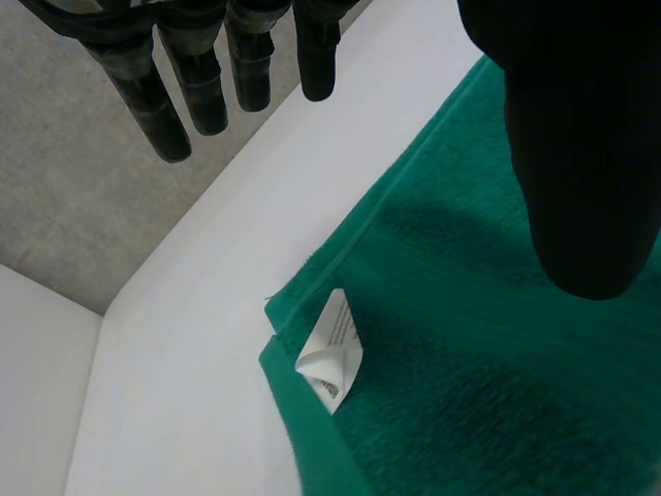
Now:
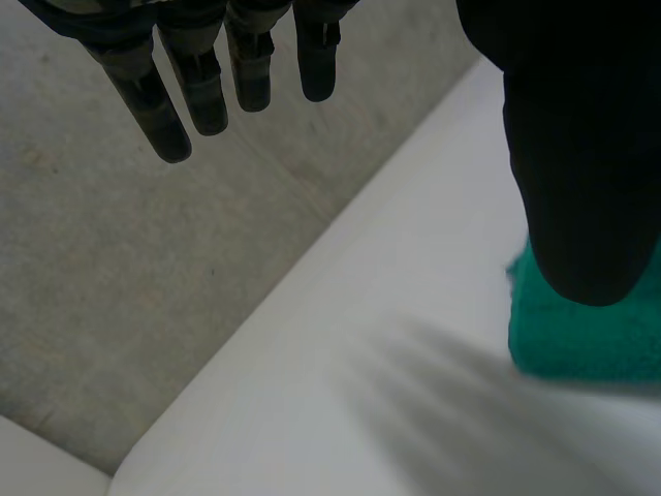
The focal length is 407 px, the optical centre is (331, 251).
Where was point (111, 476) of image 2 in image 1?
[101, 316]
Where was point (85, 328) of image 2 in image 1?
[52, 160]
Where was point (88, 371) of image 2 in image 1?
[62, 209]
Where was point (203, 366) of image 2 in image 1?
[188, 209]
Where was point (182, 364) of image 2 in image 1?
[165, 206]
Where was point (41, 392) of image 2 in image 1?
[14, 229]
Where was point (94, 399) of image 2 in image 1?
[73, 239]
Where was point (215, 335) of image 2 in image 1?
[198, 176]
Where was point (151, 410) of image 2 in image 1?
[136, 253]
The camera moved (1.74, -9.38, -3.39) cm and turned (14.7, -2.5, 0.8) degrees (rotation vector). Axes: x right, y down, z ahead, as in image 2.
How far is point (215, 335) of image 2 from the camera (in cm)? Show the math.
Match in image 1: (198, 176)
Lens distortion: small
Without the rotation = (198, 176) rotated by (-14.7, 2.5, -0.8) degrees = (219, 283)
Parallax in y = 283 - 335 = -52 px
Pixels from centre = 283 - 251 = 32 px
Depth = (focal length × move down - pixels from centre × move ahead) / parallax = (407 × (-9.38) - 32 × (-3.39)) / (-52) = (-3817.66 - (-108.48)) / (-52) = -3709.18 / (-52) = 71.3 cm
